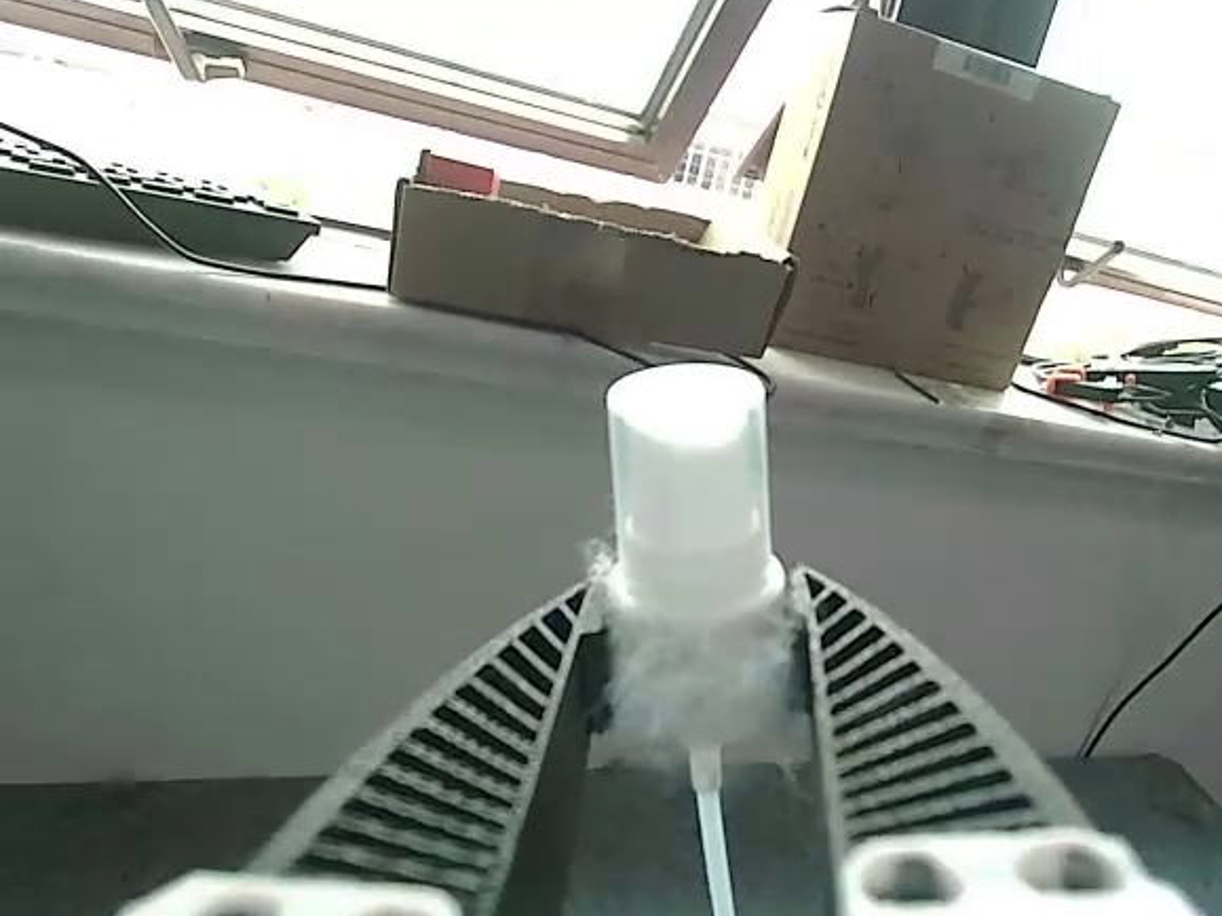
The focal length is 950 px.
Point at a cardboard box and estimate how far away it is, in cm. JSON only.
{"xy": [931, 165], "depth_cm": 55.9}
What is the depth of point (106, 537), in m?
0.448
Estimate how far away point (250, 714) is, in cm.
50.1
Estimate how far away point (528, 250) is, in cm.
44.6
